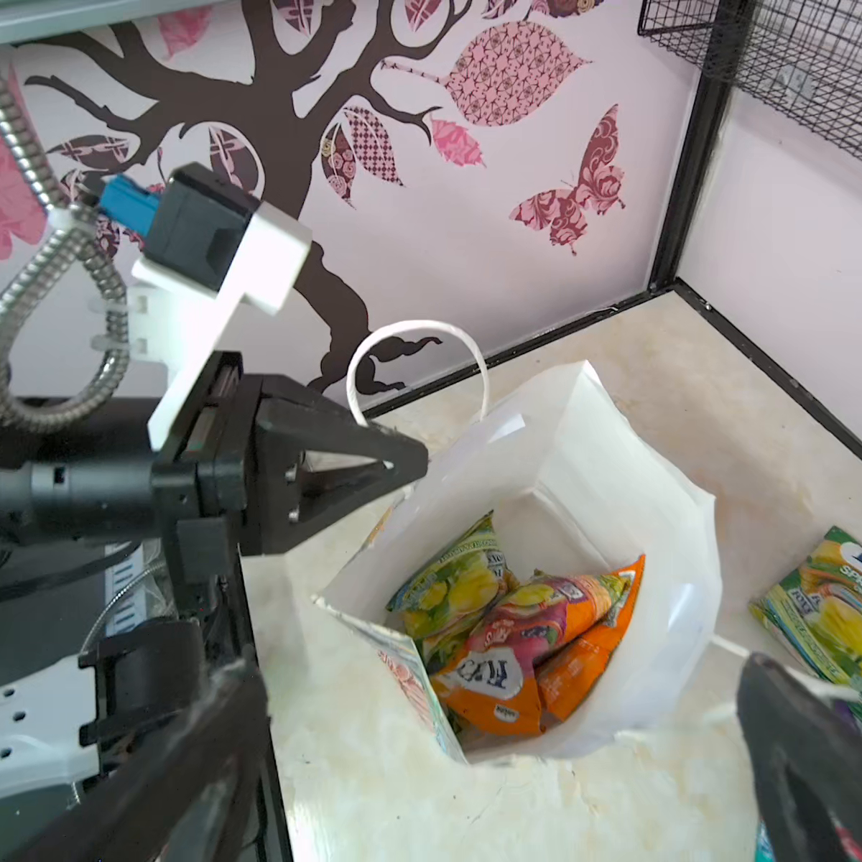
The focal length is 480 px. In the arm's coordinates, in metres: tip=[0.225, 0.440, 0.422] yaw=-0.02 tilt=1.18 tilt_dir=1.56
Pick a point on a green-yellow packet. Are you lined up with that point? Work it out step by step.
Green-yellow packet: at (452, 579)
Going straight down, the gripper lands at: (504, 816)
Gap right in the image ≈ -0.043 m
Gap up in the image ≈ 0.150 m
Image right, in the arm's axes = (cos(yaw), sin(yaw)) = (cos(-0.02), sin(-0.02)) = (1.000, -0.020)
Image up, in the arm's axes = (-sin(yaw), cos(yaw)) = (0.020, 1.000)
Move = gap right * image right + gap up * image up = -0.043 * (1.000, -0.020) + 0.150 * (0.020, 1.000) = (-0.040, 0.151) m
Goal = tip + move = (0.225, 0.440) + (-0.040, 0.151) = (0.185, 0.591) m
Length of the move = sqrt((-0.040)^2 + 0.151^2) = 0.156 m
Lined up (within 0.02 m)? 0.156 >= 0.02, so no
